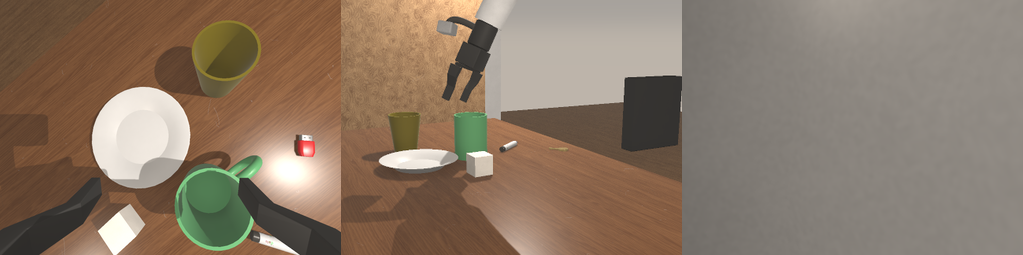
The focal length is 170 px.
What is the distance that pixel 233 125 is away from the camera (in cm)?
25.0

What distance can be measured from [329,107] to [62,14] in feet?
5.432

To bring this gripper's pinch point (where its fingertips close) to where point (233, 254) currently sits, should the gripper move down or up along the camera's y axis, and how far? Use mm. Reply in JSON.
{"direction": "down", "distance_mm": 124}

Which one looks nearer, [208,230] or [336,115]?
[208,230]

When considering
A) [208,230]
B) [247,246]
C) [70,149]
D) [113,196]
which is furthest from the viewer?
[70,149]

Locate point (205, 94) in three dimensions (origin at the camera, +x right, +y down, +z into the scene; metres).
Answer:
(0.054, -0.052, 0.265)

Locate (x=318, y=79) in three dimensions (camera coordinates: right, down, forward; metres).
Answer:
(0.214, -0.070, 0.242)

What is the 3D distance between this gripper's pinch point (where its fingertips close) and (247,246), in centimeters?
17.9

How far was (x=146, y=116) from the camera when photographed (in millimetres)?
270

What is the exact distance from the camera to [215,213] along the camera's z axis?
0.740ft

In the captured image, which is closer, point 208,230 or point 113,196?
point 208,230

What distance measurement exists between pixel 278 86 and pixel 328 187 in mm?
150

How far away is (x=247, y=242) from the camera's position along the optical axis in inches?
8.76

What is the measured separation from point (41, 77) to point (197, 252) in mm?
401

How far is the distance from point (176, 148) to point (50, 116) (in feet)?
0.782

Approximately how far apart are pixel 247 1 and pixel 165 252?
412 mm

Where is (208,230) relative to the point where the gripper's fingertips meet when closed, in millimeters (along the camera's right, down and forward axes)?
(41, 65, 51)

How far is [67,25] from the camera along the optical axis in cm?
122.2

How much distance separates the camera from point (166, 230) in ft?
0.789

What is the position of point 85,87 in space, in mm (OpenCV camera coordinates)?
(-152, -73, 302)

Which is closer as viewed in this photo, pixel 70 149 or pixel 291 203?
pixel 291 203

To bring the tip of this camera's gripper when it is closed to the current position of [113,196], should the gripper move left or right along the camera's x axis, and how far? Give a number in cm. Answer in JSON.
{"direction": "left", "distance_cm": 8.9}

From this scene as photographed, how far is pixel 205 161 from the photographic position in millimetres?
248

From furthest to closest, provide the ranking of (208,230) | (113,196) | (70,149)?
(70,149)
(113,196)
(208,230)

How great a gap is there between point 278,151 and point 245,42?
6.00 inches

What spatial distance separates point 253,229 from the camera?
0.224 meters

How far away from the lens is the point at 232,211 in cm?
19.6
